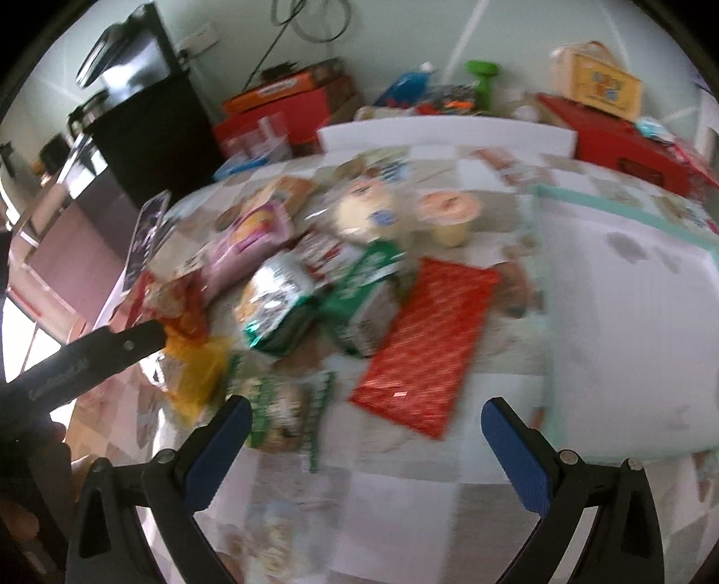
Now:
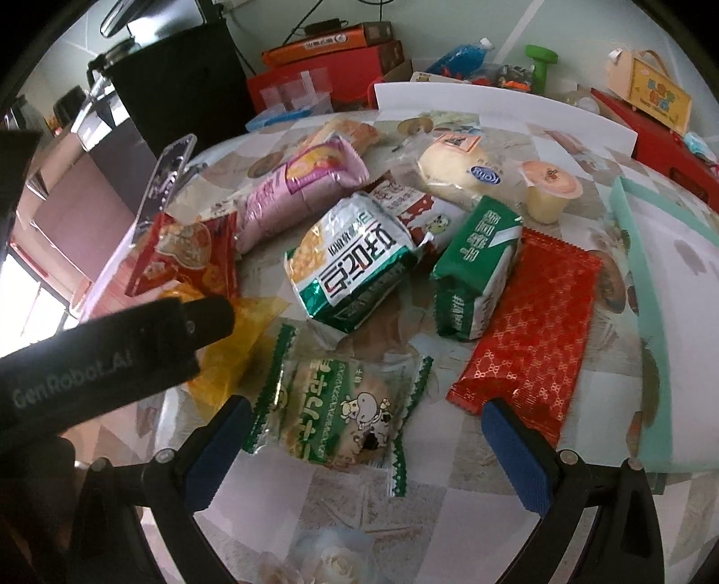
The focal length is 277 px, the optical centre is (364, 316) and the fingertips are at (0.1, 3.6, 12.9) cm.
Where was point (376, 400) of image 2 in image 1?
[290, 403]
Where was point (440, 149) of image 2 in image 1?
[349, 200]
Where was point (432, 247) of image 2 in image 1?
[334, 287]
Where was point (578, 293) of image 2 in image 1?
[469, 306]
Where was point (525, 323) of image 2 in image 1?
[412, 339]
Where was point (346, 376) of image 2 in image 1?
[272, 387]
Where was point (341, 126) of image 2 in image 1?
[281, 183]
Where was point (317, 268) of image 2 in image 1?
[253, 312]
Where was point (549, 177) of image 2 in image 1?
[447, 206]
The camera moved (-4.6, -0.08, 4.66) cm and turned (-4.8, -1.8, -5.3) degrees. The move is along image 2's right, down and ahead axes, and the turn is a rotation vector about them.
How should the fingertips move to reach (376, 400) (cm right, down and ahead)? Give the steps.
Match in image 1: (290, 403)
Lens distortion: too large to triangulate
Depth by eye ~ 10.6 cm
Right of the camera = (x - centre x) * depth / focal length = (376 - 364) * 10.6 / 277 = 0.5 cm
Down from the camera = (y - centre y) * depth / focal length = (400 - 316) * 10.6 / 277 = 3.2 cm
Offset = (right, down, depth) - fingertips = (0.5, 3.2, 10.6) - (0.1, 3.6, 12.9) = (0.4, -0.4, -2.3) cm
Is that point where the fingertips would close? yes
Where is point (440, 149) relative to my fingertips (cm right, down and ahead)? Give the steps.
Match in image 1: (349, 200)
Lens distortion: too large to triangulate
Depth by eye ~ 15.3 cm
Right of the camera ~ 5.0 cm
Down from the camera ~ -11.0 cm
Offset = (right, down, depth) - fingertips = (5.0, -11.0, 15.3) - (0.1, 3.6, 12.9) = (4.9, -14.6, 2.4) cm
Is that point where the fingertips would close? no
